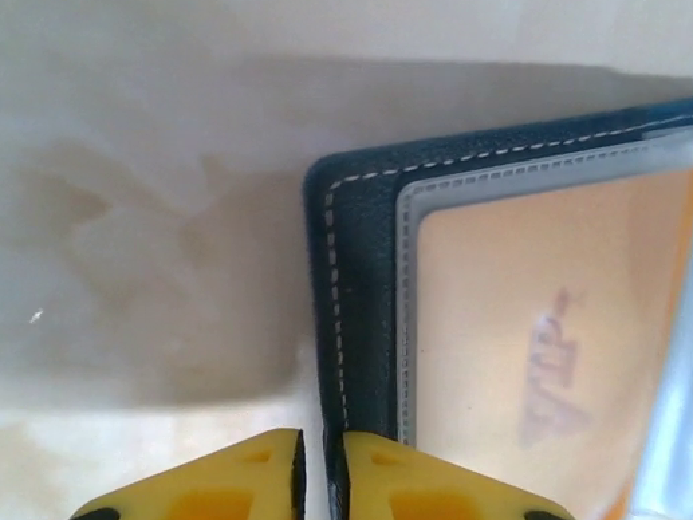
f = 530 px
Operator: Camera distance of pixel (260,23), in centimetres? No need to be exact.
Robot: Roughly 8 cm.
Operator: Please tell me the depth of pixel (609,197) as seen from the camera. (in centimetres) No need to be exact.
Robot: Roughly 9 cm.
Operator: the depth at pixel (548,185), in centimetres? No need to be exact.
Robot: Roughly 9 cm.
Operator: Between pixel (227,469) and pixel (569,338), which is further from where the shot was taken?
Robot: Pixel (569,338).
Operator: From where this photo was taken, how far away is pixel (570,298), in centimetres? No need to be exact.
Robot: Roughly 10 cm.
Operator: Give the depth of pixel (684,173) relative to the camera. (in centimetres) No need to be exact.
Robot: Roughly 10 cm.
